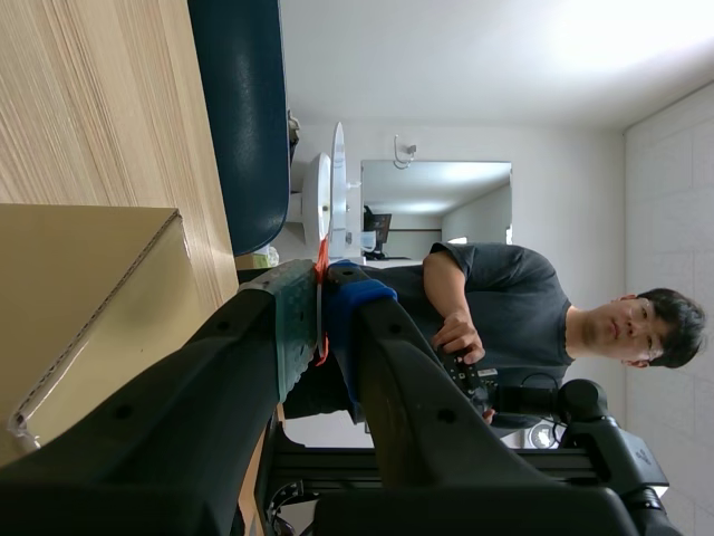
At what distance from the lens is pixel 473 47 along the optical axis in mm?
1751

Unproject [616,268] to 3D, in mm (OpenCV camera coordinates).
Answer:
(1522, 18, 2606)

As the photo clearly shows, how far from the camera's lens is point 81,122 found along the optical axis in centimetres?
26.7

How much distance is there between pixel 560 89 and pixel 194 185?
214.9 cm

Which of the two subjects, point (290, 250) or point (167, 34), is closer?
point (167, 34)

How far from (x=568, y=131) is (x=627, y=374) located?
1492mm

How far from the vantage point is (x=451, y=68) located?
192.6cm

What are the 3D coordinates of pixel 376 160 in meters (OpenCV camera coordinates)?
(0.078, -0.635, 2.635)

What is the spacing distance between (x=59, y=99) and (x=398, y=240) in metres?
3.16

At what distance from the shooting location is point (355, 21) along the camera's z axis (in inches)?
62.57

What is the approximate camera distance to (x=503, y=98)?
222.2cm

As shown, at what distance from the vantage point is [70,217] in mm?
156

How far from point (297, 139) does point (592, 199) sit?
5.851ft

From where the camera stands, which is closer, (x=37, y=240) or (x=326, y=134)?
(x=37, y=240)

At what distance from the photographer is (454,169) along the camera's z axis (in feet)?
8.78

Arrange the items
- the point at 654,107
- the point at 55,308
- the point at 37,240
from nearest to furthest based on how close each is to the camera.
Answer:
the point at 55,308 < the point at 37,240 < the point at 654,107

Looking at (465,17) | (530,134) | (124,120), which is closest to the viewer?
(124,120)

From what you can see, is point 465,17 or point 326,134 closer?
point 465,17

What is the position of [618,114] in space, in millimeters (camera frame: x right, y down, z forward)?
(1405, -832, 2376)

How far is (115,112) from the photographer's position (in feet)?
1.00

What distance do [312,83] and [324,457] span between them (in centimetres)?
178.6

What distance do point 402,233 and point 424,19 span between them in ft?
6.28

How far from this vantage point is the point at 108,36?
29.5 centimetres
